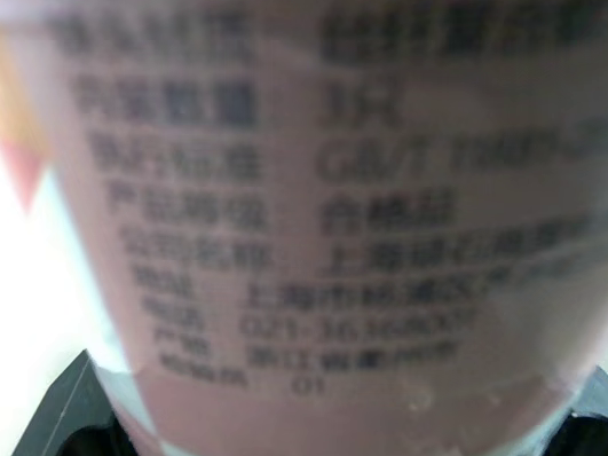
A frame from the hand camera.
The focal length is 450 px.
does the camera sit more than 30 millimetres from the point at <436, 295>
yes
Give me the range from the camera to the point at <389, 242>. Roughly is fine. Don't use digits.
forty-seven millimetres
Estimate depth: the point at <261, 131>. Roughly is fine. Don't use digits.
forty-four millimetres
